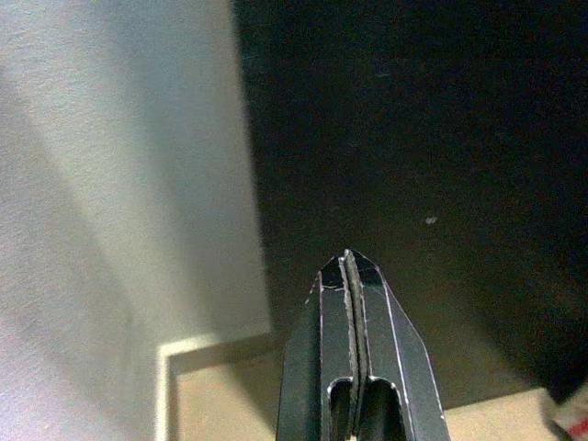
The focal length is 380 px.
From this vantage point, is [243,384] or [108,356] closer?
[108,356]

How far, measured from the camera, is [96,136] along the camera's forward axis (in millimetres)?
489

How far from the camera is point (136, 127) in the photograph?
0.495m

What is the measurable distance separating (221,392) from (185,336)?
0.149 metres

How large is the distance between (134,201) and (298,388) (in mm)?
568

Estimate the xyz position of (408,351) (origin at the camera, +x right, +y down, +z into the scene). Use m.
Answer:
(0.022, 0.025, 0.075)

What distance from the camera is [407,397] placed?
0.067 metres

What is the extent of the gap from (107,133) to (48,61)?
103 millimetres

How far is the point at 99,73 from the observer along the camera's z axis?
0.441 metres

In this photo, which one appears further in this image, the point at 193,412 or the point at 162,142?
the point at 193,412

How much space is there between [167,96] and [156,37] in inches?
2.90

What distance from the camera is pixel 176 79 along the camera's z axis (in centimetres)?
46.6

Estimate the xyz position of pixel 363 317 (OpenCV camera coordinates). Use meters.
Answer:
(0.014, 0.020, 0.081)

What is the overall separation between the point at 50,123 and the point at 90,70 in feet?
0.286

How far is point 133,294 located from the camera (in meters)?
0.684

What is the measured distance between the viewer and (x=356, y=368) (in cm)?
7.2

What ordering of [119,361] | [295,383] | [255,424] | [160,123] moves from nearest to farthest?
[295,383] < [160,123] < [119,361] < [255,424]

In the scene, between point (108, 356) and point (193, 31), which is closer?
point (193, 31)

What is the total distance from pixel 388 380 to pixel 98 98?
508mm

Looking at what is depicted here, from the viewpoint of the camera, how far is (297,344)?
7.8 cm

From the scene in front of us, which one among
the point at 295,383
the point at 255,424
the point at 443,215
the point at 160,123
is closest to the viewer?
the point at 295,383

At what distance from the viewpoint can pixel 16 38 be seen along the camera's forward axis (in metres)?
0.397

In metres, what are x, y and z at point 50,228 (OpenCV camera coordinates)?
(-0.302, 0.005, 0.452)
